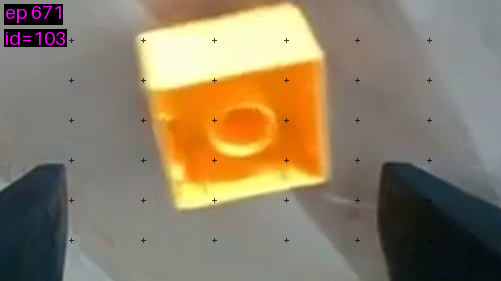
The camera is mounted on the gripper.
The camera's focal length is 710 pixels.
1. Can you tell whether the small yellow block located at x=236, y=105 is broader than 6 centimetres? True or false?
false
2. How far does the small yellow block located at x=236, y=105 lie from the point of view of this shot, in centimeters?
13.3 centimetres.
